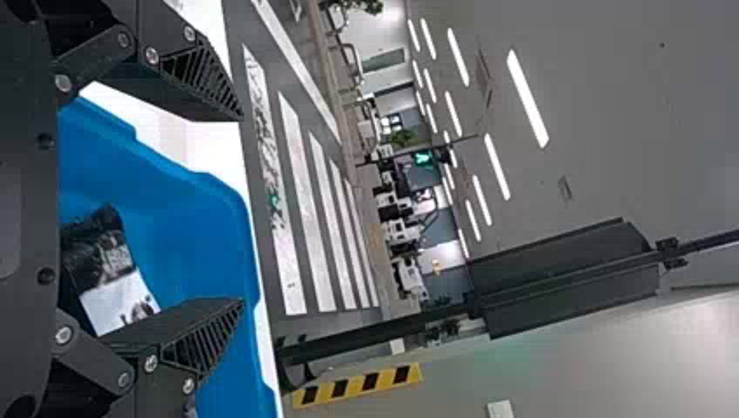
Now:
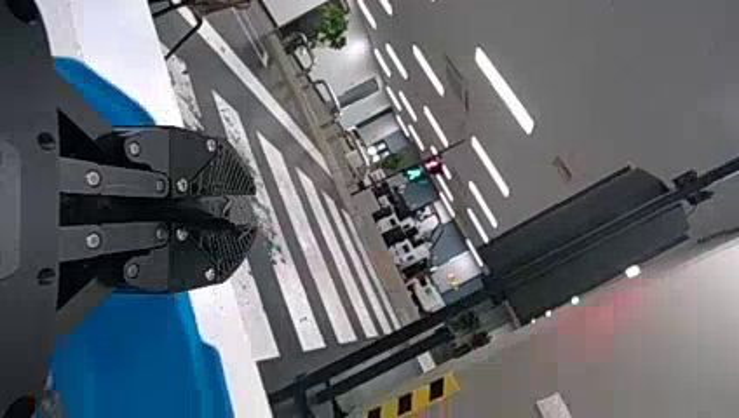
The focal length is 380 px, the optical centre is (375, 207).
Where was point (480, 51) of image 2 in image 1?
[513, 54]
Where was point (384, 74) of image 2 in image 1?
[413, 47]
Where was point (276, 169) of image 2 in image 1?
[290, 133]
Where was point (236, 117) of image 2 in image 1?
[261, 75]
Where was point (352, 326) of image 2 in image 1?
[334, 297]
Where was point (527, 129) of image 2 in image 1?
[541, 143]
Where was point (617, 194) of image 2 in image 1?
[605, 242]
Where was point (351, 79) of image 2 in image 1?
[379, 45]
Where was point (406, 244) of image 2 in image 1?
[400, 223]
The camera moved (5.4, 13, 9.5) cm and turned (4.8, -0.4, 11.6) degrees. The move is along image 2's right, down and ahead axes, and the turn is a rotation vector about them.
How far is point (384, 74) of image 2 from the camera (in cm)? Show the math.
In image 1: (413, 47)
Lens distortion: small
Corrected for the turn = (413, 47) rotated by (-4.8, 0.4, -11.6) degrees = (386, 79)
Parallax in y = 79 - 74 = 5 px, too small to triangulate
Estimated depth ~ 795.4 cm
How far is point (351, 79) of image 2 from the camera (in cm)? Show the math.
In image 1: (379, 45)
Lens distortion: small
Corrected for the turn = (379, 45) rotated by (-4.8, 0.4, -11.6) degrees = (353, 83)
Parallax in y = 83 - 79 = 4 px, too small to triangulate
Estimated depth ~ 785.6 cm
